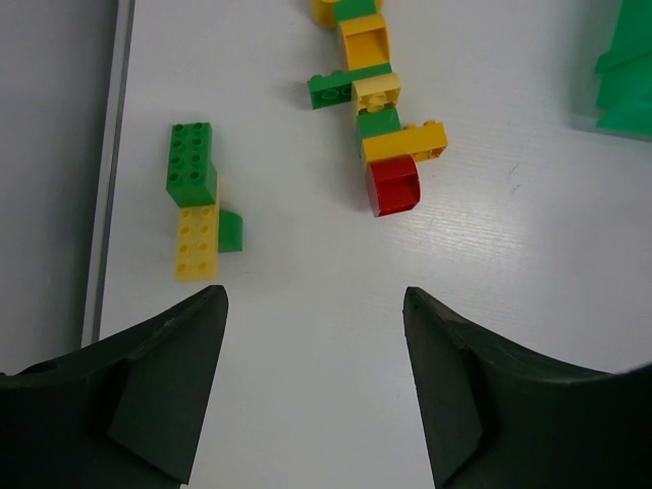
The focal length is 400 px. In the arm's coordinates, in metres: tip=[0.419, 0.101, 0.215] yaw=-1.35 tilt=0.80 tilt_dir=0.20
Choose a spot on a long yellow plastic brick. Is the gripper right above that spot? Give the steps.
Long yellow plastic brick: at (196, 264)
Where the gripper would land: (318, 247)
Offset right in the image ≈ -0.094 m
Offset up in the image ≈ -0.009 m
Image right, in the arm's axes = (cos(yaw), sin(yaw)) = (cos(-1.35), sin(-1.35)) = (0.219, -0.976)
Image up, in the arm's axes = (-sin(yaw), cos(yaw)) = (0.976, 0.219)
Move = offset right · image right + offset up · image up = -0.094 · (0.219, -0.976) + (-0.009) · (0.976, 0.219) = (-0.029, 0.090) m
Goal = tip + move = (0.419, 0.101) + (-0.029, 0.090) = (0.390, 0.191) m
Length of the move = √((-0.029)² + 0.090²) = 0.095 m
Lined up (within 0.02 m)? 0.095 ≥ 0.02, so no
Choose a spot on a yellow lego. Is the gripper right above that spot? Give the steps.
Yellow lego: at (363, 35)
Where the gripper would land: (318, 247)
Offset right in the image ≈ 0.035 m
Offset up in the image ≈ 0.158 m
Image right, in the arm's axes = (cos(yaw), sin(yaw)) = (cos(-1.35), sin(-1.35)) = (0.219, -0.976)
Image up, in the arm's axes = (-sin(yaw), cos(yaw)) = (0.976, 0.219)
Move = offset right · image right + offset up · image up = 0.035 · (0.219, -0.976) + 0.158 · (0.976, 0.219) = (0.162, 0.000) m
Goal = tip + move = (0.419, 0.101) + (0.162, 0.000) = (0.581, 0.101) m
Length of the move = √(0.162² + 0.000²) = 0.162 m
Lined up (within 0.02 m)? 0.162 ≥ 0.02, so no
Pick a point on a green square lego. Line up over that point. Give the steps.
Green square lego: at (191, 185)
Where the gripper would land: (318, 247)
Offset right in the image ≈ -0.096 m
Offset up in the image ≈ 0.052 m
Image right, in the arm's axes = (cos(yaw), sin(yaw)) = (cos(-1.35), sin(-1.35)) = (0.219, -0.976)
Image up, in the arm's axes = (-sin(yaw), cos(yaw)) = (0.976, 0.219)
Move = offset right · image right + offset up · image up = -0.096 · (0.219, -0.976) + 0.052 · (0.976, 0.219) = (0.030, 0.105) m
Goal = tip + move = (0.419, 0.101) + (0.030, 0.105) = (0.449, 0.206) m
Length of the move = √(0.030² + 0.105²) = 0.109 m
Lined up to begin with (within 0.02 m)? 0.109 ≥ 0.02, so no
